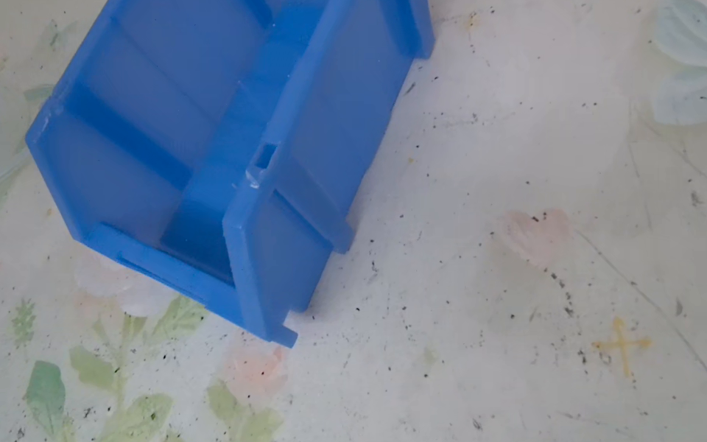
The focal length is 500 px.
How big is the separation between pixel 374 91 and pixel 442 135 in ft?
0.172

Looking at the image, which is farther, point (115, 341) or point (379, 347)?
point (115, 341)

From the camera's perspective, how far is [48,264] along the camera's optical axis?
38.6 centimetres

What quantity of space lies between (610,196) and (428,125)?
0.372ft

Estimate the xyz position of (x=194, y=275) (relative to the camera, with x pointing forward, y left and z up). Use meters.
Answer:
(0.272, 0.087, -0.028)

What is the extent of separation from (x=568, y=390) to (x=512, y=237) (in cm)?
7.8

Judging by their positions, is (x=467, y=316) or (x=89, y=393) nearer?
(x=467, y=316)

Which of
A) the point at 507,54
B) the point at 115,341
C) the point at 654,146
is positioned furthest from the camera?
the point at 115,341

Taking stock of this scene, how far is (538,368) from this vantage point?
10.03 inches

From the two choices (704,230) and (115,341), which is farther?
(115,341)

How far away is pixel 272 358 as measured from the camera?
0.990 feet

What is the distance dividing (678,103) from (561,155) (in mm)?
68

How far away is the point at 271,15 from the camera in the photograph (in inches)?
15.28

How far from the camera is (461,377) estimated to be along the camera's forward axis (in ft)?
0.869

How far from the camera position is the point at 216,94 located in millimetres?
364

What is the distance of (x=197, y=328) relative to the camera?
0.325 m

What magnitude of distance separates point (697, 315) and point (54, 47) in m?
0.556

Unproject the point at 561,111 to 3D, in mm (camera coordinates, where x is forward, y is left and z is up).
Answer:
(295, -125, 61)

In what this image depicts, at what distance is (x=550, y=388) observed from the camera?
0.250 metres

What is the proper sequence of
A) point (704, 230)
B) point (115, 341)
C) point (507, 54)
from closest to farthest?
point (704, 230) → point (507, 54) → point (115, 341)

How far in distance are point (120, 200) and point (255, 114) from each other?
0.110 m

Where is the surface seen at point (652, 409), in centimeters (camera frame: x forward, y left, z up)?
(23.4, -14.0, -8.2)

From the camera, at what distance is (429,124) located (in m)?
0.321
